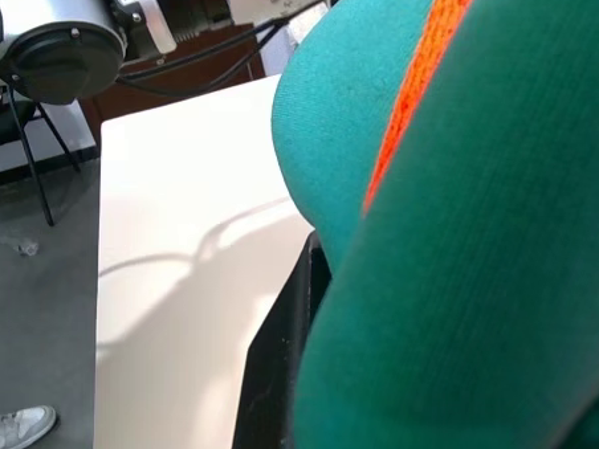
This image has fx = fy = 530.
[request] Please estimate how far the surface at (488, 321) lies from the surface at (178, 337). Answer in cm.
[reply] 32.1
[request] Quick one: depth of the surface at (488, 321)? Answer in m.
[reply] 0.051
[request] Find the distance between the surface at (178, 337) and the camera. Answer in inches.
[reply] 13.8
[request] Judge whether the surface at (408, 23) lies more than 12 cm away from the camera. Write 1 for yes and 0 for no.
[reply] 0
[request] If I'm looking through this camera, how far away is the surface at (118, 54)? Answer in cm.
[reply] 30.0
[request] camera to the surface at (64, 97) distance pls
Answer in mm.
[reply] 307
